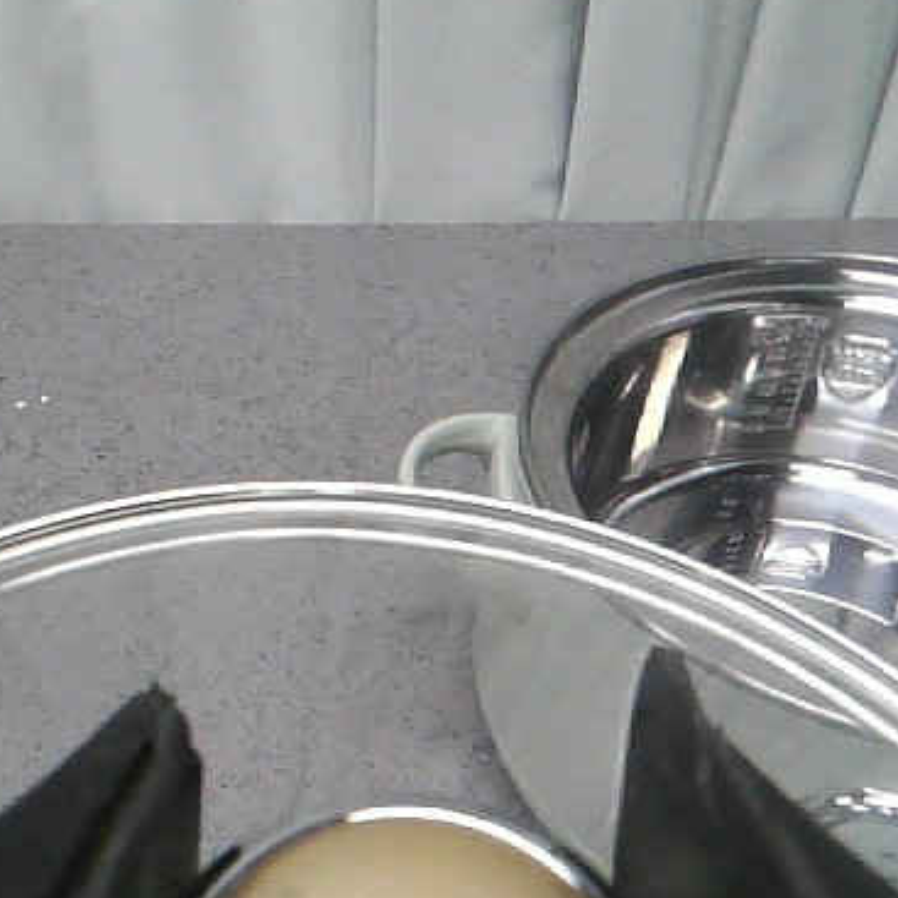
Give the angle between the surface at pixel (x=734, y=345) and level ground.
75 degrees
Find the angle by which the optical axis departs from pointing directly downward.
52 degrees
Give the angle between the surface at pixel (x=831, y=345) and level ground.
76 degrees
